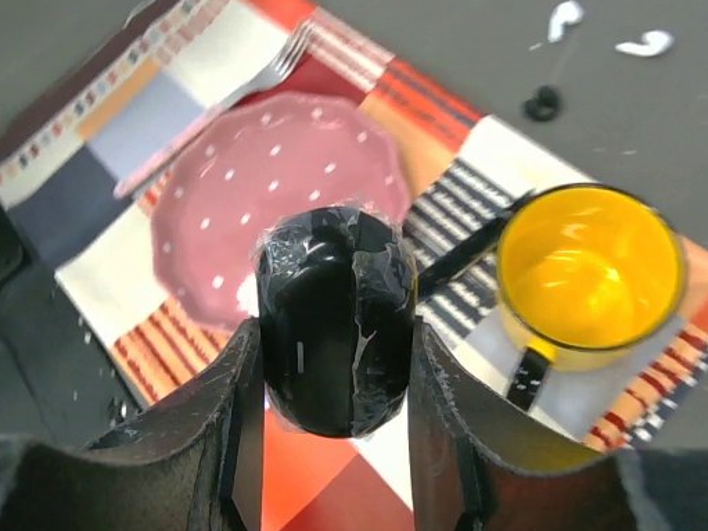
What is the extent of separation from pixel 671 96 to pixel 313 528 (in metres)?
0.38

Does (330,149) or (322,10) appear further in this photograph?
(322,10)

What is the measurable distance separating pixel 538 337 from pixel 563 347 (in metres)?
0.01

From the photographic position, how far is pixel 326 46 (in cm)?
44.7

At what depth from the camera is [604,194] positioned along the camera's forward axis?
27.5 cm

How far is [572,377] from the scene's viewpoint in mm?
324

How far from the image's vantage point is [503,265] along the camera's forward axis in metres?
0.28

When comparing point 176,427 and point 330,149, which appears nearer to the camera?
point 176,427

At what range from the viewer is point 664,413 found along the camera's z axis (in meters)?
0.31

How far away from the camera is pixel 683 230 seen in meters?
0.34

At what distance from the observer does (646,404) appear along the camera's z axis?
0.995 feet

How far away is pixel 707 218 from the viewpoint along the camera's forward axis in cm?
34.2

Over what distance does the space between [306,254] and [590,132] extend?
32.5 centimetres

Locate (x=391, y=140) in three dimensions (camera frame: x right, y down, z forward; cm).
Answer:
(2.7, -8.9, 38.8)

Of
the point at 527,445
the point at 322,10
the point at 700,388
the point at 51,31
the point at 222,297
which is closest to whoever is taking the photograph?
the point at 527,445

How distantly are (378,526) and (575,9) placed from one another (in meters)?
0.39

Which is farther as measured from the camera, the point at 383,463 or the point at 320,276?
the point at 383,463

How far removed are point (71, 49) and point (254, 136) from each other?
0.845 ft

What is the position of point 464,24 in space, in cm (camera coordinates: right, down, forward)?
(9.0, -19.6, 43.7)

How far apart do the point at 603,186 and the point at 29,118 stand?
51.4 centimetres

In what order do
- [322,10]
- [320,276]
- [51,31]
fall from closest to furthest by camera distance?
[320,276] → [322,10] → [51,31]

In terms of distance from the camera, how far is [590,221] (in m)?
0.30

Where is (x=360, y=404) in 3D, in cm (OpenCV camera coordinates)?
(0.2, 3.5, 13.7)
